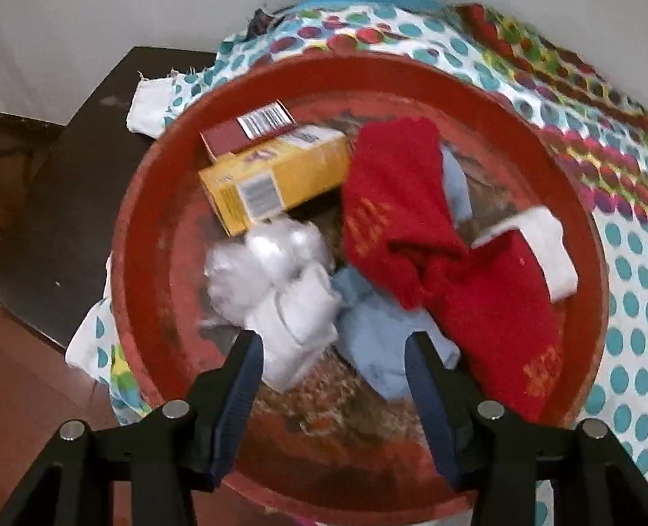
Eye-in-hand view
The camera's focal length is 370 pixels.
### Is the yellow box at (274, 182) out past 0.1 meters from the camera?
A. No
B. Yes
B. Yes

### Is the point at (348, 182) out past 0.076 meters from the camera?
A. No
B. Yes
B. Yes

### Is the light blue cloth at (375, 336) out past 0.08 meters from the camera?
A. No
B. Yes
B. Yes

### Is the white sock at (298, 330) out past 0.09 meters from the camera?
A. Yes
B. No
A. Yes

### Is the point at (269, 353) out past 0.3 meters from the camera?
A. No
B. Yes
A. No

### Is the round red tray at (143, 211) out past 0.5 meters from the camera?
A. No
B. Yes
A. No

